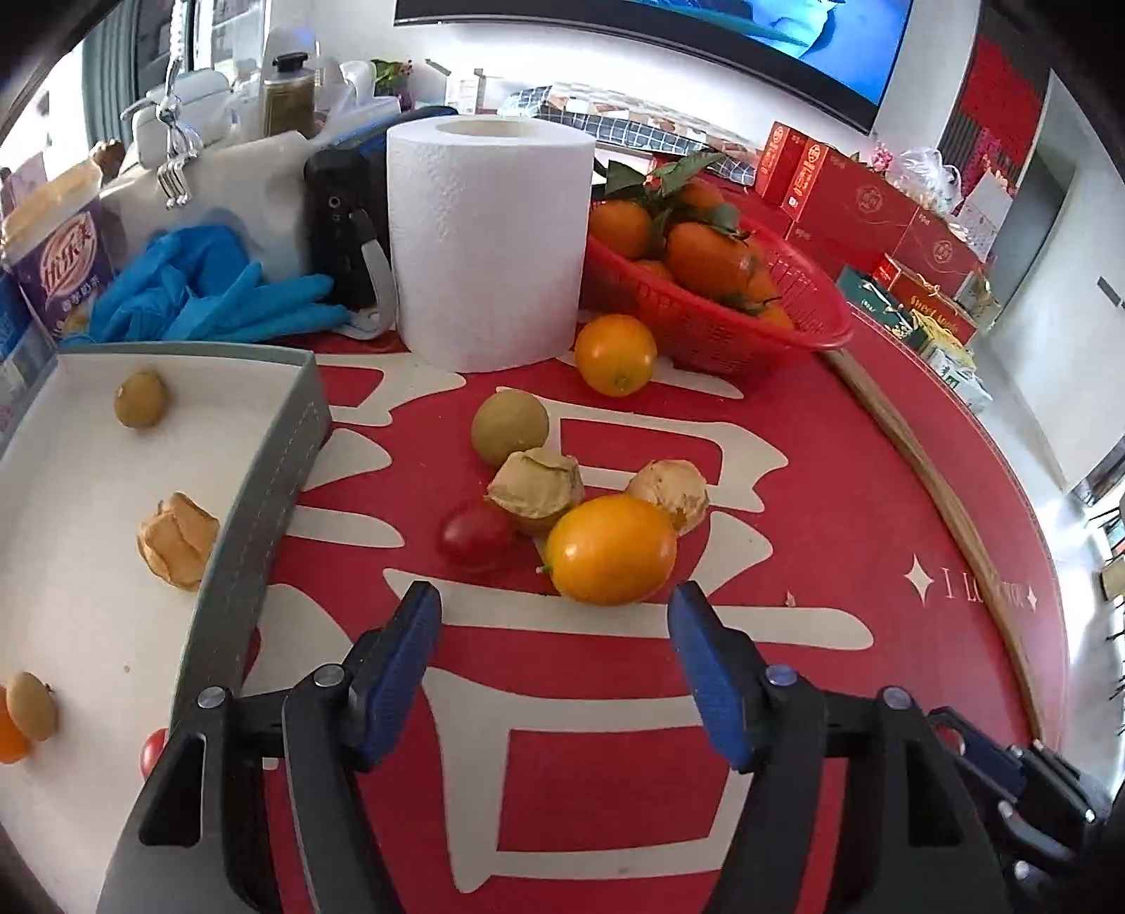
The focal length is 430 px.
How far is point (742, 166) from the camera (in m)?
1.072
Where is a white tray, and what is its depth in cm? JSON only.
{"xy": [267, 493], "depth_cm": 11.0}
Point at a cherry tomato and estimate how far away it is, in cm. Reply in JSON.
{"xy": [475, 538], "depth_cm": 12.1}
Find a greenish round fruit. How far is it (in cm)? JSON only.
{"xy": [510, 427], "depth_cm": 13.9}
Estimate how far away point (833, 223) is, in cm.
93.9
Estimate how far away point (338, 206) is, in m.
0.145
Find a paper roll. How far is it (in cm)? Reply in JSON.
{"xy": [489, 240], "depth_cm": 13.1}
